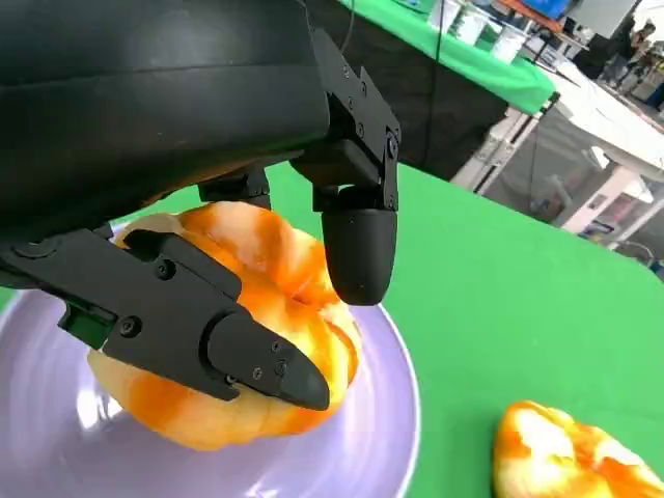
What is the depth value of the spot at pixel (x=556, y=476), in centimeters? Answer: 19.9 cm
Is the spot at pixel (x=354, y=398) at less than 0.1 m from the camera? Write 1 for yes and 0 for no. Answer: 0
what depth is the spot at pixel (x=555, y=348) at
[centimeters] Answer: 34.2 cm
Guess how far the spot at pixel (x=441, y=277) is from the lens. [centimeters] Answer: 35.1 cm
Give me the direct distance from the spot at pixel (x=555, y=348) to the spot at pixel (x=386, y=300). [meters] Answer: 0.159 m
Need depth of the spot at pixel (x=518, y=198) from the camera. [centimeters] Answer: 230.2 cm
